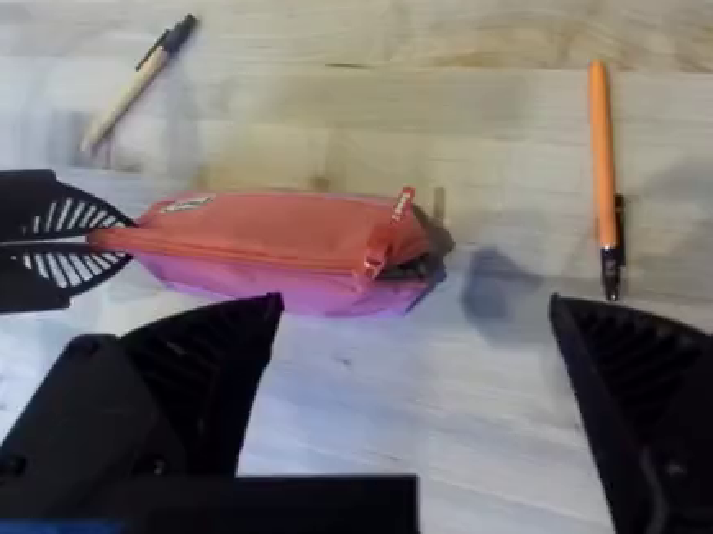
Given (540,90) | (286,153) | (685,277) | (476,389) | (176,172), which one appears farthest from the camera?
(176,172)

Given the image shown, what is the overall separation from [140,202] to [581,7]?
14.31 inches

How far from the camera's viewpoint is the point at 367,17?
1.357 feet

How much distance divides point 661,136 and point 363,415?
27.2 cm

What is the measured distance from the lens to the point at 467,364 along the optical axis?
401mm

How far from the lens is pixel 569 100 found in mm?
362

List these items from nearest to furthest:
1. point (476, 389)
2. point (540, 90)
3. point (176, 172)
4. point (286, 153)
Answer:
point (540, 90) → point (476, 389) → point (286, 153) → point (176, 172)

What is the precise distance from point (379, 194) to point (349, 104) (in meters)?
0.068

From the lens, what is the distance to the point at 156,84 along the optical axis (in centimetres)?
49.1

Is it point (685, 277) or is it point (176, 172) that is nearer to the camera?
point (685, 277)

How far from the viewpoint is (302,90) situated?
0.439 metres

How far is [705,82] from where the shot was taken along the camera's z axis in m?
0.329

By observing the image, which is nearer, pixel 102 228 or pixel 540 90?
pixel 540 90

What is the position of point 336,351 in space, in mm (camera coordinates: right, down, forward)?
(-14, 61, 441)

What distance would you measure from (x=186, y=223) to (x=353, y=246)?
0.123 meters

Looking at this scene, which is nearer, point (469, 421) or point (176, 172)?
point (469, 421)

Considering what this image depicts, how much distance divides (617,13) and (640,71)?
38 millimetres

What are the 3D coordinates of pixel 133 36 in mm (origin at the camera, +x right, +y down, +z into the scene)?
(-179, -187, 498)

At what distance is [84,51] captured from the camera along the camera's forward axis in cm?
52.1

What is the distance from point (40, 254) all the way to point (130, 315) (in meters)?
0.131

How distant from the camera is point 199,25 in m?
0.471

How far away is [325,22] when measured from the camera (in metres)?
0.427

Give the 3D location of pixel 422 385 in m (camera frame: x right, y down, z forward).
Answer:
(0.046, 0.083, 0.416)
